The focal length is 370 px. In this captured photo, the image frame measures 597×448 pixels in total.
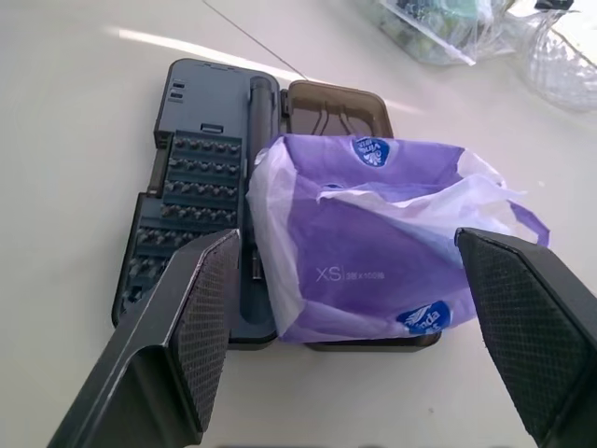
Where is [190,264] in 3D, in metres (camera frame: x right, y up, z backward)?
(-0.020, -0.008, -0.073)

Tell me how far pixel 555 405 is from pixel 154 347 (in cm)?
6.8

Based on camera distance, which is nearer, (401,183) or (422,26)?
(401,183)

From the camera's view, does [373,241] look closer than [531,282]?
No

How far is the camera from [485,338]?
0.288ft

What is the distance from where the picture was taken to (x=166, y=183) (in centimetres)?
20.1

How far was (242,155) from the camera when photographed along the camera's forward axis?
8.92 inches

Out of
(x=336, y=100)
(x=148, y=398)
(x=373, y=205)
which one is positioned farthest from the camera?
(x=336, y=100)

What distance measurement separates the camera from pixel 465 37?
1.207ft

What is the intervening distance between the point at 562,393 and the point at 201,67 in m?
0.275

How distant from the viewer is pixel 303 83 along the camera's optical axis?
29.3 centimetres

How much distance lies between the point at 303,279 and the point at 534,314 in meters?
0.090

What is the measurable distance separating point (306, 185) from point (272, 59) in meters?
0.228

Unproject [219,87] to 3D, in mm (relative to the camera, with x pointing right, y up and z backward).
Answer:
(-53, 97, -261)

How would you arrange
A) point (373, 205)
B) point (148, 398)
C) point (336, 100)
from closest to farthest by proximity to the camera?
point (148, 398), point (373, 205), point (336, 100)

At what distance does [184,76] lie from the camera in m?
0.258

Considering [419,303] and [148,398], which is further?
[419,303]

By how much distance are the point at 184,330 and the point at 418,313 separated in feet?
0.402

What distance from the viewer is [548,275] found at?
6.9cm

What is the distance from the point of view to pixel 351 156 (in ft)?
0.576

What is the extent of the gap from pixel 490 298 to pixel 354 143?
11.0 centimetres

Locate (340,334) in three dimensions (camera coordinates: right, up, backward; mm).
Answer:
(20, -47, -156)

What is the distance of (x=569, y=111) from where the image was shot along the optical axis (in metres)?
0.451
